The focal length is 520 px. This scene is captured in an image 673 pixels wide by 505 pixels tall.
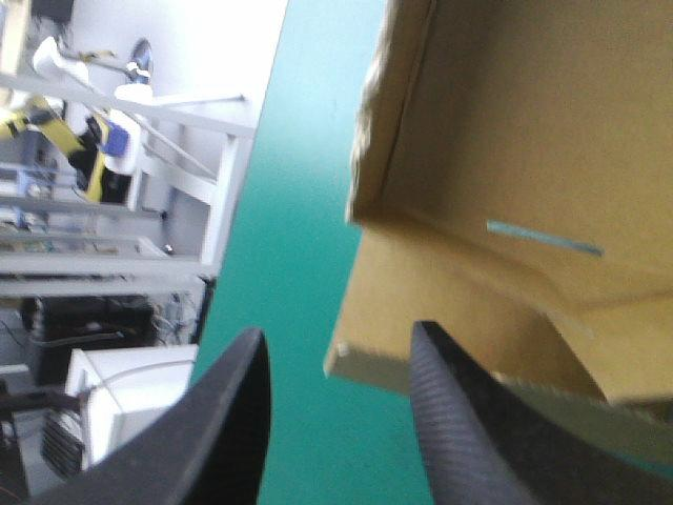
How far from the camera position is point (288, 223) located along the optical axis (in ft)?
1.903

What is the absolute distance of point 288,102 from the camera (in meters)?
0.603

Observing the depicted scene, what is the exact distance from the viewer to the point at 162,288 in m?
2.039

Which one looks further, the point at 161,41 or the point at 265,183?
the point at 161,41

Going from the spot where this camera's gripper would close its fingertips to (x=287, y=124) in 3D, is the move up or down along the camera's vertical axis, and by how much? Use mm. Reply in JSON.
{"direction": "up", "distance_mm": 150}

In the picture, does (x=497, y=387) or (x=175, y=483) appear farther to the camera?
(x=497, y=387)

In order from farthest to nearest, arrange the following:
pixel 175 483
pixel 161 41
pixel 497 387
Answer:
pixel 161 41
pixel 497 387
pixel 175 483

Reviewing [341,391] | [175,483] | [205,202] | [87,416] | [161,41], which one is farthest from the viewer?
[161,41]

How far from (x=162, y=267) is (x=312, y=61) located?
1.316 meters

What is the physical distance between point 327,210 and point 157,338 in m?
2.446

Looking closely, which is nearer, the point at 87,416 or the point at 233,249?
the point at 233,249

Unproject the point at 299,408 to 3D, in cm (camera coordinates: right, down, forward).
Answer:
(-3.4, 18.5, 53.0)

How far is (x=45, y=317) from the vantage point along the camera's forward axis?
236.7cm

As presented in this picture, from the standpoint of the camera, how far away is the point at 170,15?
3207mm

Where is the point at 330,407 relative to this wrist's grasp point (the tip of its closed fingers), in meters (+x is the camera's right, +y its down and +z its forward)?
(-0.003, 0.139, 0.372)

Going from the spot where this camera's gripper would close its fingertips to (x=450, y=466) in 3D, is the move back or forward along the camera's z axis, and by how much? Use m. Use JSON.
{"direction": "back", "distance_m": 0.033}

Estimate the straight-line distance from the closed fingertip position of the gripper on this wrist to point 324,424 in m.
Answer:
0.407

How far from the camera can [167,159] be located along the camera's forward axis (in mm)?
2816

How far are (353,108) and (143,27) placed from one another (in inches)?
139.24

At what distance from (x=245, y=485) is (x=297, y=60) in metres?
0.556

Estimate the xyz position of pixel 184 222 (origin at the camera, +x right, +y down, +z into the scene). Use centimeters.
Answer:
(-79.2, -2.2, 279.2)

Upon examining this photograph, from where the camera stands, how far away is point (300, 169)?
0.572m

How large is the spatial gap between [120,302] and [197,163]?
31.27 inches

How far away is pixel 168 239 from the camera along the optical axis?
9.595 ft

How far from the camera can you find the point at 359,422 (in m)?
0.459

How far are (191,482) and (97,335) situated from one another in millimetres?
2754

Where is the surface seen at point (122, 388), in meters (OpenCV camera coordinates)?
(-0.589, 0.456, 1.473)
